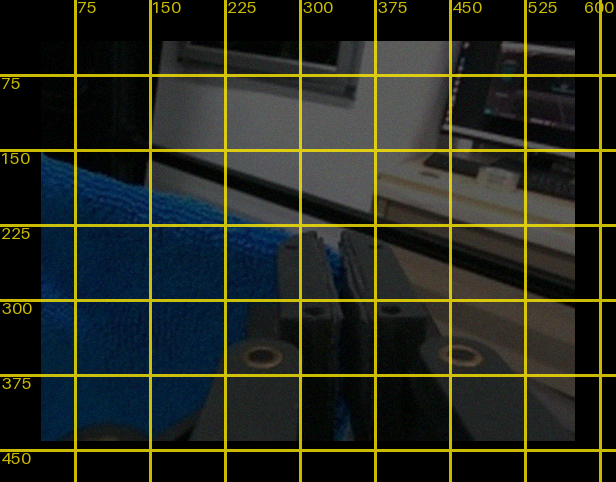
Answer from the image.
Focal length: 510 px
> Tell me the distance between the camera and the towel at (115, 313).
about 0.16 m
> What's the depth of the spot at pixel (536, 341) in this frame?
about 1.26 m
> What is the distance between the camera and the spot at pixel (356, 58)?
about 1.27 m
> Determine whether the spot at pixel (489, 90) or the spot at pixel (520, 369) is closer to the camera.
the spot at pixel (520, 369)
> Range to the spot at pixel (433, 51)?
about 1.47 m
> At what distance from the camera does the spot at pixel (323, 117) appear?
about 1.38 m
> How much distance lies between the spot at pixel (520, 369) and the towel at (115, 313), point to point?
about 1.32 m
